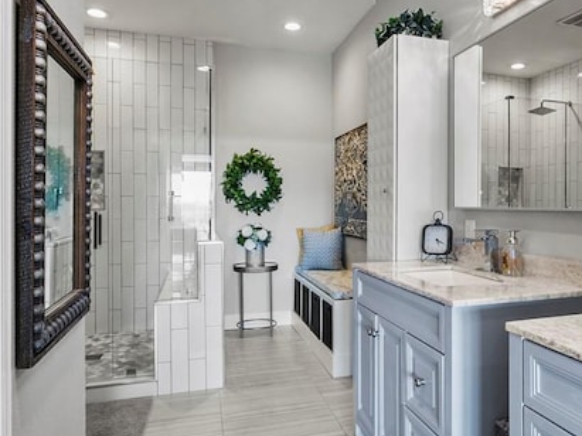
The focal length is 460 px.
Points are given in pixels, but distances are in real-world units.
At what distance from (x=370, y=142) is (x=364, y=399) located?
1516mm

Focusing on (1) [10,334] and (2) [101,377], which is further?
(2) [101,377]

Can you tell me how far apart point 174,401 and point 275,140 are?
263 centimetres

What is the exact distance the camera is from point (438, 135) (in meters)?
2.50

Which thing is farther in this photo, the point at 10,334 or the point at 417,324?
the point at 417,324

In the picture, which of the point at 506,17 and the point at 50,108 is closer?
the point at 50,108

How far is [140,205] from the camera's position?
4252mm

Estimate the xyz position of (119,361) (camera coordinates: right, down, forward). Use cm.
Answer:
(-117, 100, 341)

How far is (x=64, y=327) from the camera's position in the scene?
1.48 meters

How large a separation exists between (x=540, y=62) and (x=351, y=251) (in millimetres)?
2638

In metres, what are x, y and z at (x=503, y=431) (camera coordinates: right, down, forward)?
(0.67, 0.67, 1.38)

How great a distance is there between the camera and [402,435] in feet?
5.81

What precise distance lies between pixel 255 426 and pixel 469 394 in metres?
1.49

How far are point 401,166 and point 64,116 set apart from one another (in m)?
1.62

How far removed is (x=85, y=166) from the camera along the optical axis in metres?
1.82

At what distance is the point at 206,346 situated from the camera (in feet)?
10.5

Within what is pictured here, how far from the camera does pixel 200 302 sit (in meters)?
3.19

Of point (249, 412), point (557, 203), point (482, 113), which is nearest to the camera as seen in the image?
point (557, 203)

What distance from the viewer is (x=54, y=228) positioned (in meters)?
1.49

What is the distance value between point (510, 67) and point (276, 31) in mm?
2708

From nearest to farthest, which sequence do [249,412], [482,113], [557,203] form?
1. [557,203]
2. [482,113]
3. [249,412]

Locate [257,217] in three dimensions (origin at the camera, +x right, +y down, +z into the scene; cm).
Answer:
(-32, -1, 464)

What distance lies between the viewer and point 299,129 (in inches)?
188
